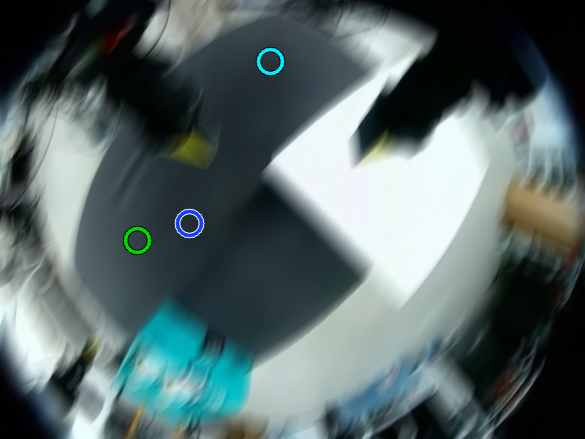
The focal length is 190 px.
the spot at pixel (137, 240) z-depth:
0.358 m
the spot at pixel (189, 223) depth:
0.362 m
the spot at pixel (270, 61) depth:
0.317 m
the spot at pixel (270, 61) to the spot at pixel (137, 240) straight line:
0.517 m
